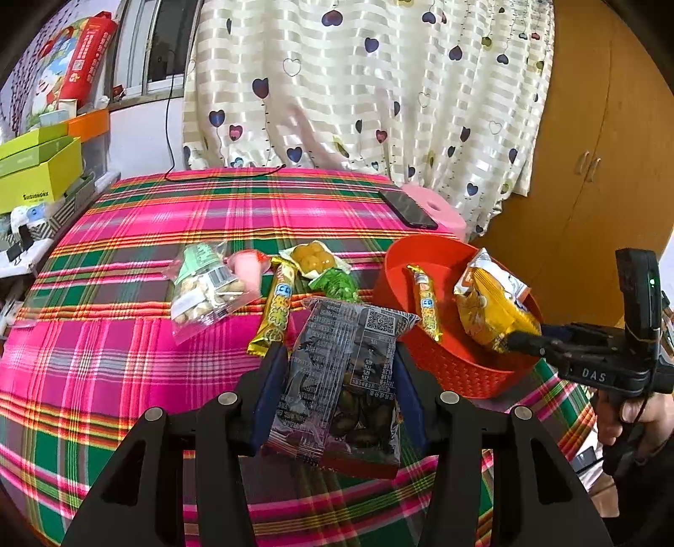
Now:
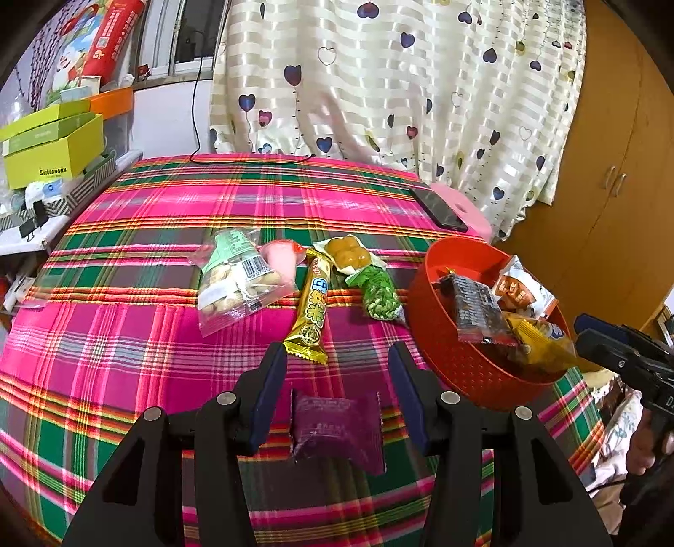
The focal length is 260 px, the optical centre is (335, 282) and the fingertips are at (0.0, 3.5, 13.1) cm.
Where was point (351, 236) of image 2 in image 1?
[316, 242]
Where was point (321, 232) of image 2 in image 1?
[288, 240]
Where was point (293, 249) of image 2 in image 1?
[257, 258]
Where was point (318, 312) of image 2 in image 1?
[281, 315]
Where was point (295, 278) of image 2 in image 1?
[261, 285]
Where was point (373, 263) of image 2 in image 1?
[337, 266]
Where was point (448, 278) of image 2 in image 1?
[411, 275]
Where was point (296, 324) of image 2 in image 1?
[260, 327]
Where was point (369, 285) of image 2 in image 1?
[329, 286]
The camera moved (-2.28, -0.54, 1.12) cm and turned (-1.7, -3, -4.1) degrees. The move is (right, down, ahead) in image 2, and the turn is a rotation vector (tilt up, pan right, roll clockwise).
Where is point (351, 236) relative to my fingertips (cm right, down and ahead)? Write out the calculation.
Same point in image 1: (316, 242)
Lens distortion: small
Without the rotation = (316, 242) rotated by (1.7, 3, 4.1) degrees = (333, 233)
Parallax in x = 333 − 351 = -18 px
Pixels from centre = 333 − 335 = -2 px
Depth = (focal length × move right − pixels from centre × move ahead) ÷ parallax = (260 × (-2.28) − (-2) × 1.12) ÷ (-18) = (-592.8 − (-2.24)) ÷ (-18) = -590.56 ÷ (-18) = 32.8 cm
Right of the camera = (x − centre x) × depth ÷ focal length = (351 − 335) × 32.8 ÷ 260 = 2.0 cm
Down from the camera = (y − centre y) × depth ÷ focal length = (236 − 282) × 32.8 ÷ 260 = -5.8 cm
From the fingertips = (right, down, depth) − fingertips = (2.0, -5.8, 32.8) − (0.0, 3.5, 13.1) = (2.0, -9.3, 19.7) cm
Between the fingers? no
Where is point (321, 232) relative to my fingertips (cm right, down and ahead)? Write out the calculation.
Same point in image 1: (288, 240)
Lens distortion: small
Without the rotation = (288, 240) rotated by (1.7, 3, 4.1) degrees = (305, 230)
Parallax in x = 305 − 321 = -16 px
Pixels from centre = 305 − 335 = -30 px
Depth = (focal length × move right − pixels from centre × move ahead) ÷ parallax = (260 × (-2.28) − (-30) × 1.12) ÷ (-16) = (-592.8 − (-33.6)) ÷ (-16) = -559.2 ÷ (-16) = 35.0 cm
Right of the camera = (x − centre x) × depth ÷ focal length = (321 − 335) × 35.0 ÷ 260 = -1.9 cm
Down from the camera = (y − centre y) × depth ÷ focal length = (232 − 282) × 35.0 ÷ 260 = -6.7 cm
From the fingertips = (right, down, depth) − fingertips = (-1.9, -6.7, 35.0) − (0.0, 3.5, 13.1) = (-1.9, -10.2, 21.9) cm
Between the fingers? no
